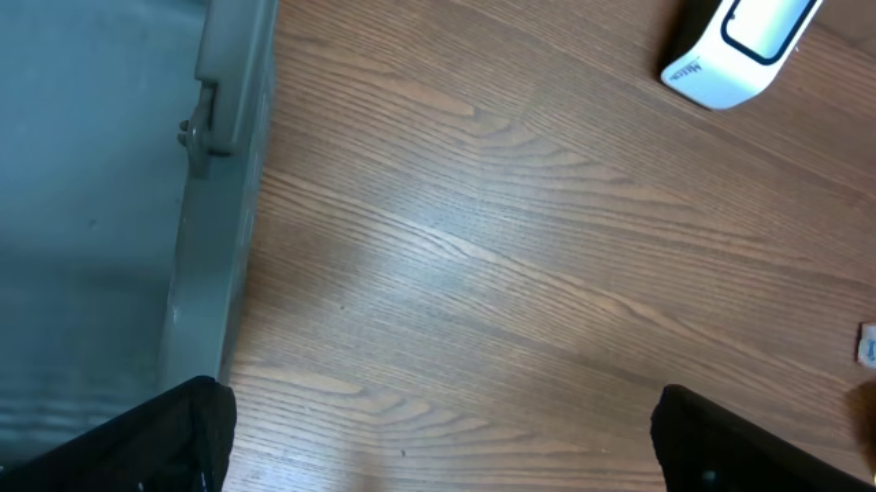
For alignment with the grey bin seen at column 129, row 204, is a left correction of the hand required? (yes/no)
yes

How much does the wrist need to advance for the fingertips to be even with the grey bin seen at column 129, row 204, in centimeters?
26.6 cm ahead.

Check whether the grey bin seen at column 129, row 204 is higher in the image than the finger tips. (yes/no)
Yes.

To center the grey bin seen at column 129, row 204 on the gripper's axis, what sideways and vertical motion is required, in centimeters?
It's 25.3 cm left and 5.4 cm down.

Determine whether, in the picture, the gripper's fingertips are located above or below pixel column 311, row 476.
The gripper's fingertips appear above pixel column 311, row 476 in the picture.

